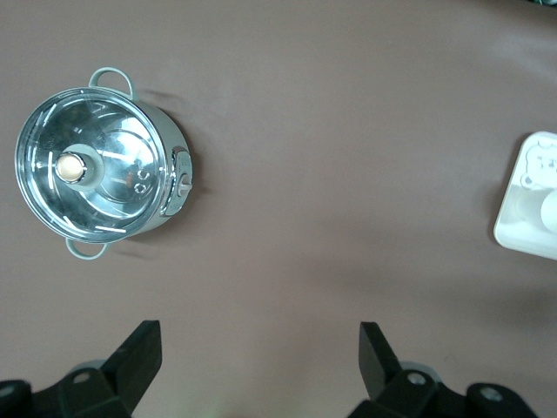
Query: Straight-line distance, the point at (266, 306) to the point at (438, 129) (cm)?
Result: 47.7
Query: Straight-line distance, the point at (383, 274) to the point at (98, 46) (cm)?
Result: 70.0
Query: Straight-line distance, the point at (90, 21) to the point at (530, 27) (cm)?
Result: 80.5
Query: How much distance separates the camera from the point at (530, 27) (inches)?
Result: 23.7
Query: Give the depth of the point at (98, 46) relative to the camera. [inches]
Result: 24.8
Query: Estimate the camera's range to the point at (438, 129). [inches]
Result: 24.8
